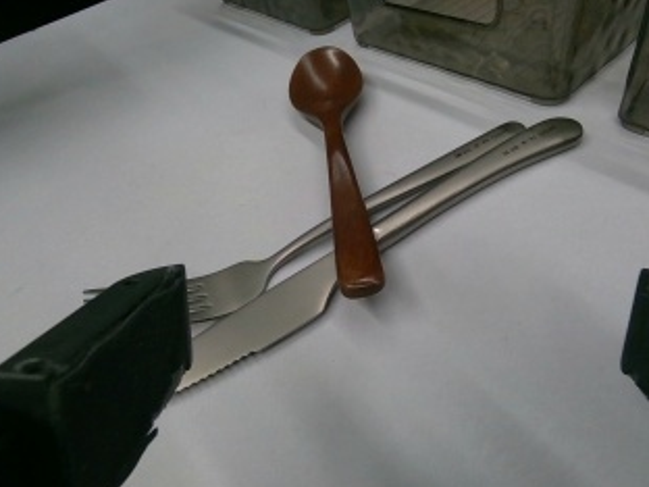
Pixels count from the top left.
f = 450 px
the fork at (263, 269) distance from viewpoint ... 18 cm
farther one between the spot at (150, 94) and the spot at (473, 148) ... the spot at (150, 94)
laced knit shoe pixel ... no laced knit shoe visible
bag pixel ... bag not visible
